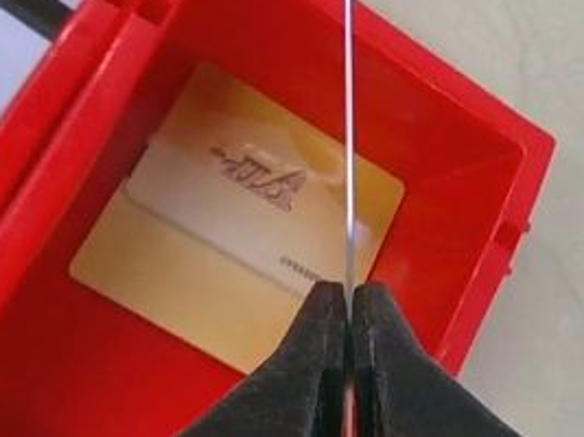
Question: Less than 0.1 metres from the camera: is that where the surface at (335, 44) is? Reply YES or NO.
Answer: NO.

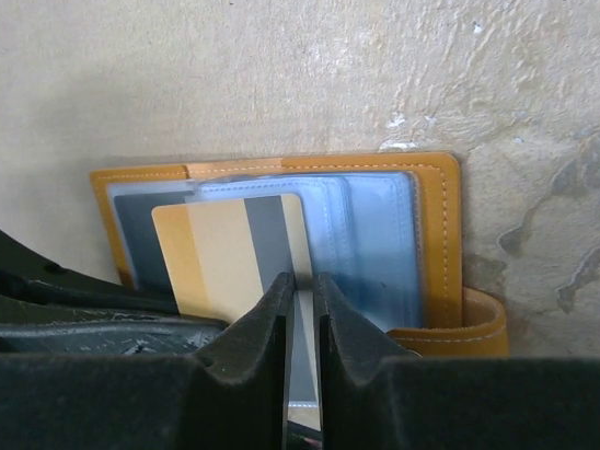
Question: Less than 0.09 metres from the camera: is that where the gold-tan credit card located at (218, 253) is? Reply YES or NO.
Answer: NO.

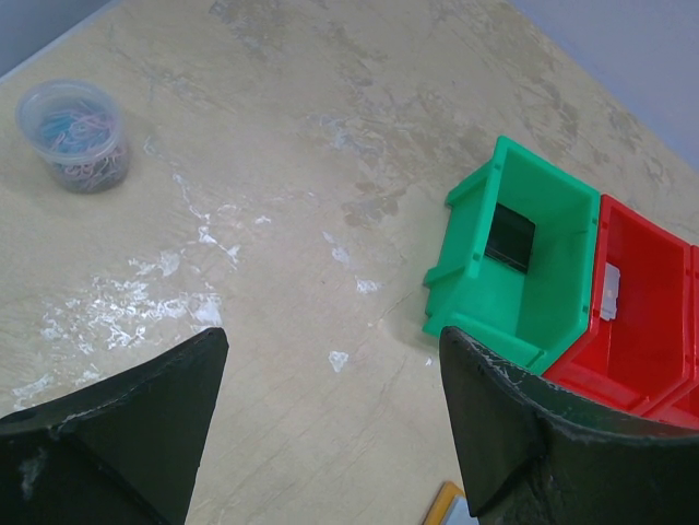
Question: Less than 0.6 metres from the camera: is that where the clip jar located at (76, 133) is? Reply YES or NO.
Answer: YES.

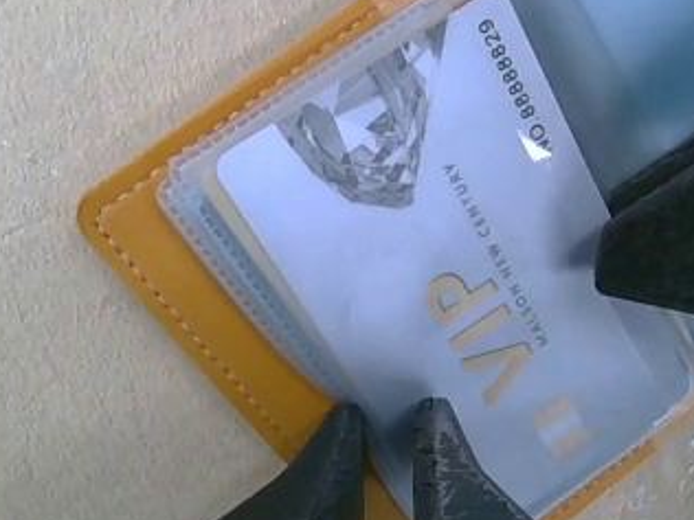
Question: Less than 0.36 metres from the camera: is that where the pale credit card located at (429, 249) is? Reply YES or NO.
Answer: YES.

